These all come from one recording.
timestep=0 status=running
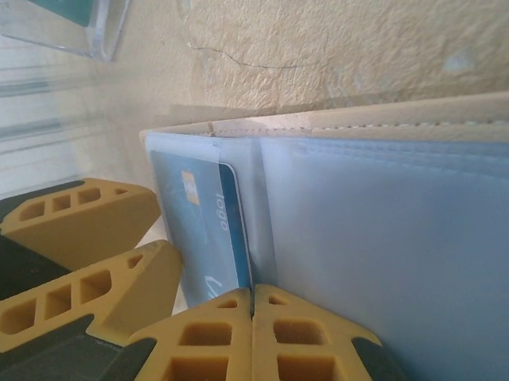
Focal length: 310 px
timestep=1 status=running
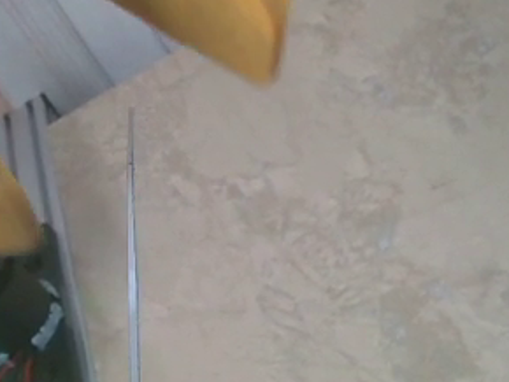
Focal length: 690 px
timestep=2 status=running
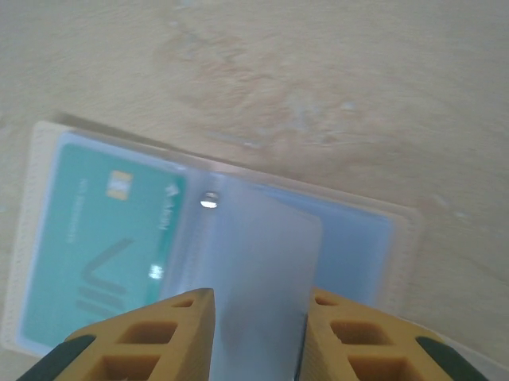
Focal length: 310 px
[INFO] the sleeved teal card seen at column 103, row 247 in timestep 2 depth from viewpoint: 0.132 meters
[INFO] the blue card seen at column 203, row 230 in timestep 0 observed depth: 0.105 meters
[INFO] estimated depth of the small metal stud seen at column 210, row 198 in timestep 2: 0.123 meters
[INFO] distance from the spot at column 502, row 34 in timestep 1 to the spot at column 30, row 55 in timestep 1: 0.456 meters
